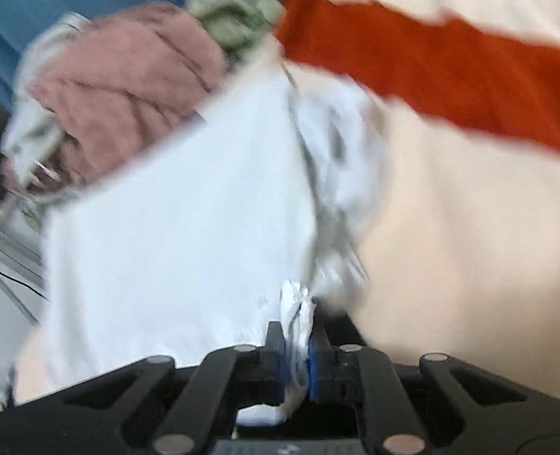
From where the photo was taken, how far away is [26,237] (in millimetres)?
1242

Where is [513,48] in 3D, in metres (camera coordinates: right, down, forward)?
(0.127, -0.100, 0.173)

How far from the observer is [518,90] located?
6.19 inches

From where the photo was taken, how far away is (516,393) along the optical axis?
62mm

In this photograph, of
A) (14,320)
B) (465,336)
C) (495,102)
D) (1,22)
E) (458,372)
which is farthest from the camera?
(14,320)

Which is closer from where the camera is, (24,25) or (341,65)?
(341,65)

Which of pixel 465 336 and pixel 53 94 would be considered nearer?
pixel 465 336

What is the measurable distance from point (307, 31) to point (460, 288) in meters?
0.295

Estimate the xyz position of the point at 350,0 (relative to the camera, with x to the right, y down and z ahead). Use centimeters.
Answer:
(6.2, -20.6, 31.0)

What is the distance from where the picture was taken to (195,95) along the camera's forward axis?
0.913 m

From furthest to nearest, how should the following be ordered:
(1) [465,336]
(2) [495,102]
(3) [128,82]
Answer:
(3) [128,82], (2) [495,102], (1) [465,336]

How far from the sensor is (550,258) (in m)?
0.109

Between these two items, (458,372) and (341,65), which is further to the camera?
(341,65)

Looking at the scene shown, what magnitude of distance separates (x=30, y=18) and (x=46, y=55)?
429 mm

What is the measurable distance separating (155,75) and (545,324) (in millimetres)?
946

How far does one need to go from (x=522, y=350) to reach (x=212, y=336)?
0.380ft

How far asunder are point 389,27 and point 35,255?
4.501ft

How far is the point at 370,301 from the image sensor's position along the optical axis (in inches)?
6.15

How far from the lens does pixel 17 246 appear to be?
115.0 centimetres

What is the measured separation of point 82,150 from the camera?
960 mm

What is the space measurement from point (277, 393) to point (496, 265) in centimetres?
8.8

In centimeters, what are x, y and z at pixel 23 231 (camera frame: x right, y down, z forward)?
(-96.5, 1.0, 125.1)

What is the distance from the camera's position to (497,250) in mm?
127
